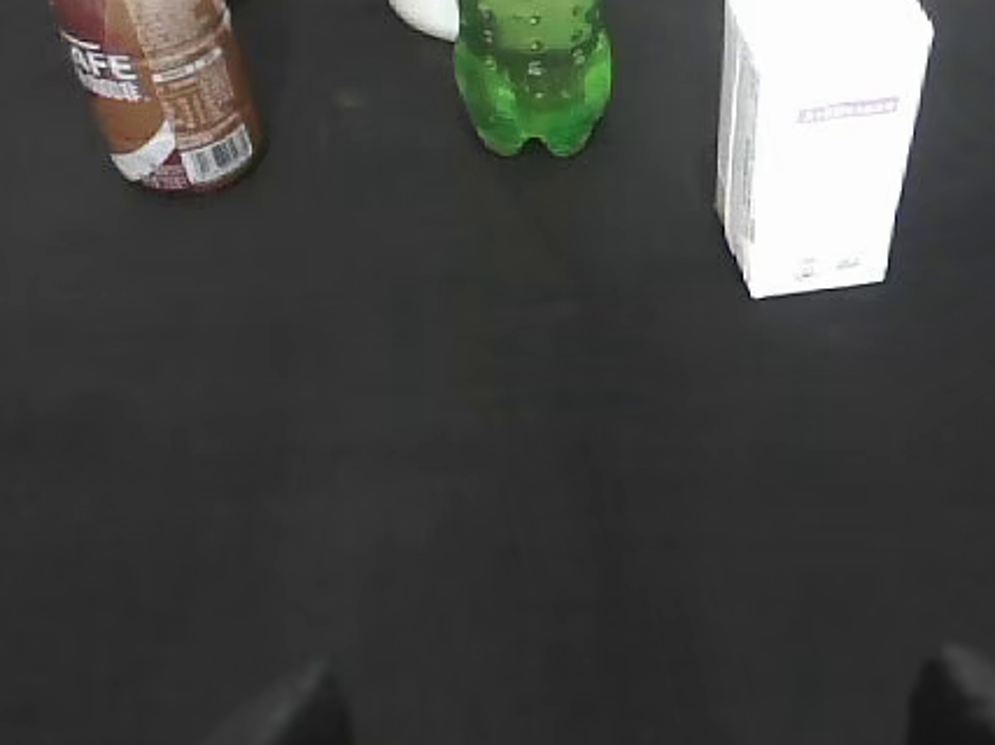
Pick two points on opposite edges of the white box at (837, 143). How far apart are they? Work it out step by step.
Actual span: about 6.2 cm
Edges: (716, 143), (912, 143)
Span in pixels = 912 - 716 = 196 px
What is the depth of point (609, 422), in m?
0.340
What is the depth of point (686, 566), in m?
0.309
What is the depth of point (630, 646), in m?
0.295
